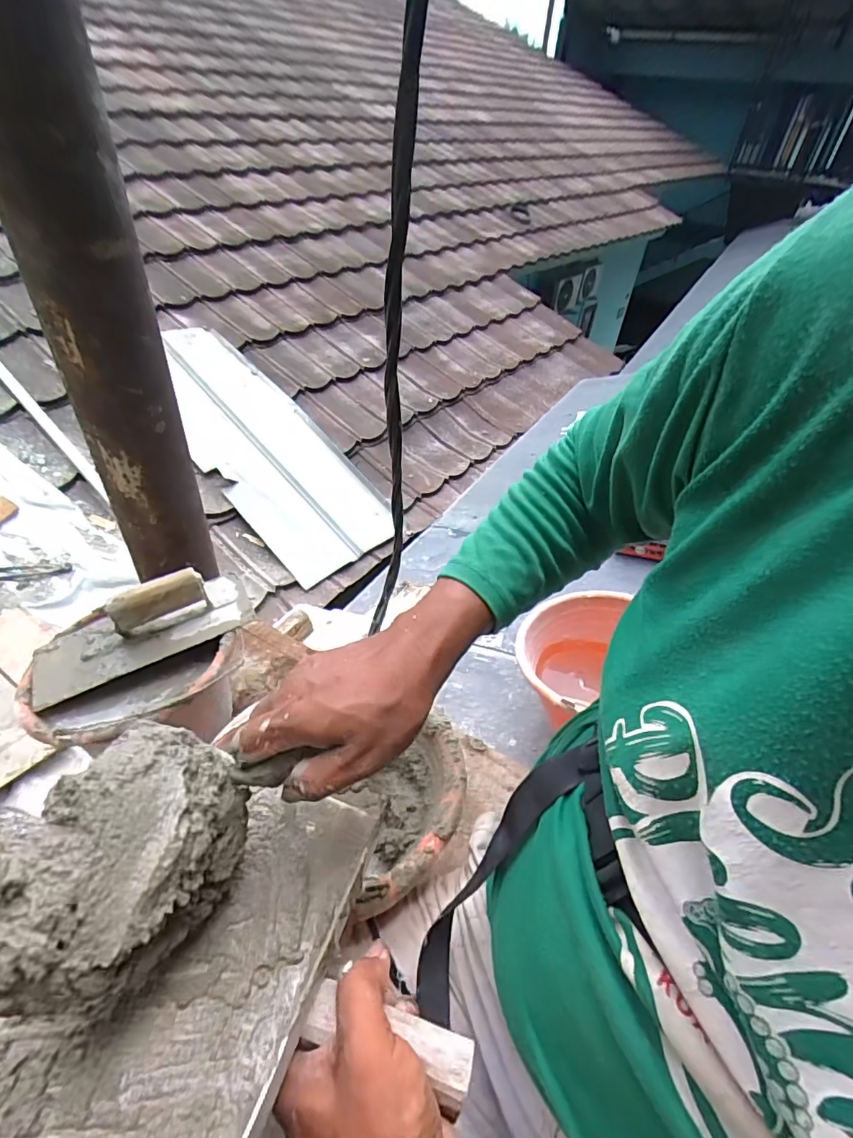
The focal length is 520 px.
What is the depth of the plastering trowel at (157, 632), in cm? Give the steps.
Edge pixels: (30, 685), (244, 593)
True span ≈ 29.0 cm
Span in the image = √((244 − 30)² + (685 − 593)²) = 233 px
Depth = focal length × true span ÷ span in the image = 520 × 29.0 ÷ 233 = 64.7 cm
